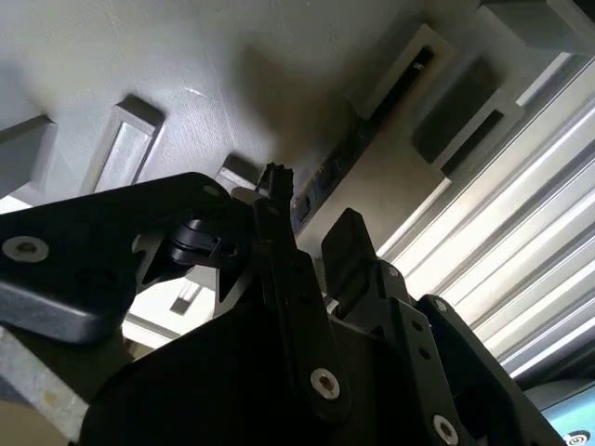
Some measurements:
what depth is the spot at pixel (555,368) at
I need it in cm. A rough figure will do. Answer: 25
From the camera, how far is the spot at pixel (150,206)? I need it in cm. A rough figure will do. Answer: 9
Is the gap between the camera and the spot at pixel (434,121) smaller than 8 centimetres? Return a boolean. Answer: false
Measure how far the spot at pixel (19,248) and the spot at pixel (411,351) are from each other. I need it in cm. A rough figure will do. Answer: 8
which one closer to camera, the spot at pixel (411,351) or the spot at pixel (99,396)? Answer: spot at pixel (99,396)
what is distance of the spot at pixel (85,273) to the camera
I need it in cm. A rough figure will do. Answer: 7
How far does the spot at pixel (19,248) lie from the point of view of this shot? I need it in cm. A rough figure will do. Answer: 6
